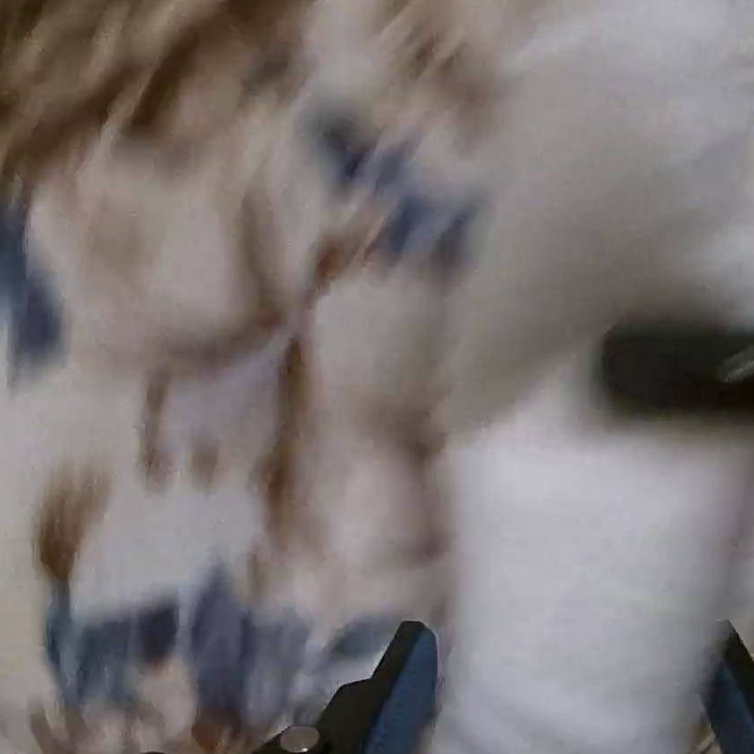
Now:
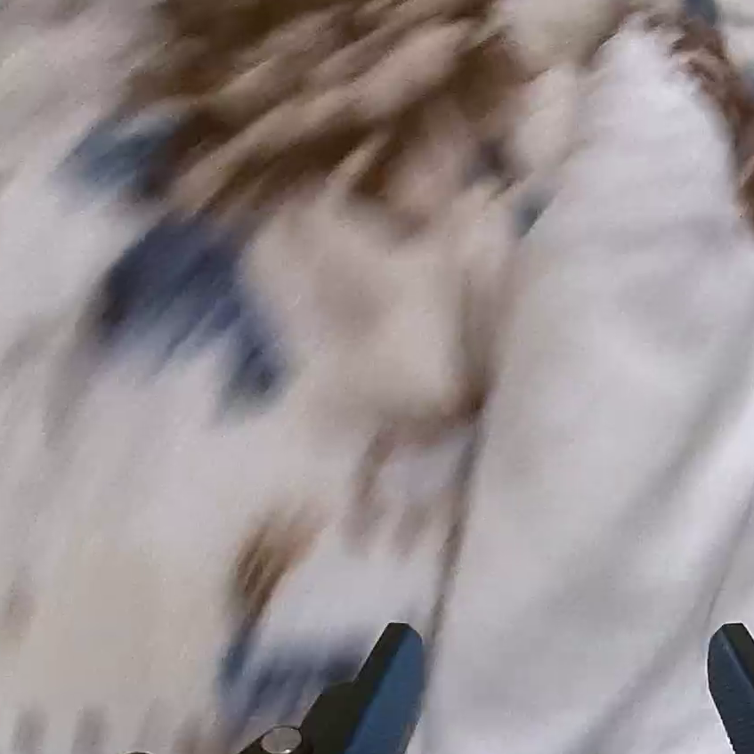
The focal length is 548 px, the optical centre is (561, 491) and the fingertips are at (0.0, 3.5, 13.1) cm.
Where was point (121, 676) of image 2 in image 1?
out of view
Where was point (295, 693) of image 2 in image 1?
[121, 658]
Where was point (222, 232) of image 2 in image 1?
[4, 209]
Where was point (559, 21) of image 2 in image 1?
out of view
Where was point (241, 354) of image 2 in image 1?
[24, 322]
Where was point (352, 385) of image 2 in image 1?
[128, 330]
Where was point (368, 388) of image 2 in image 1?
[143, 326]
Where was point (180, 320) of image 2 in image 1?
out of view
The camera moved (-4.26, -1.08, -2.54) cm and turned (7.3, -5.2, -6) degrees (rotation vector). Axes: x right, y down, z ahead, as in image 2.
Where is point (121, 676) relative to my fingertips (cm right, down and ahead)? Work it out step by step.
Match in image 1: out of view, so can't triangulate
Estimated depth: about 11.4 cm
Right of the camera: about -12.8 cm
Down from the camera: about 5.4 cm
Offset = (right, down, depth) - fingertips = (-12.8, 5.4, 11.4) - (0.0, 3.5, 13.1) = (-12.8, 1.9, -1.7) cm
Is that point where the fingertips would close? no
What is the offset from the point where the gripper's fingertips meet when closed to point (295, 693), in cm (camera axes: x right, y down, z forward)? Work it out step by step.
Match in image 1: (121, 658)
Lens distortion: too large to triangulate
Estimated depth: about 14.9 cm
Right of the camera: about -8.3 cm
Down from the camera: about 6.4 cm
Offset = (right, down, depth) - fingertips = (-8.3, 6.4, 14.9) - (0.0, 3.5, 13.1) = (-8.3, 2.9, 1.8) cm
Is that point where the fingertips would close? no
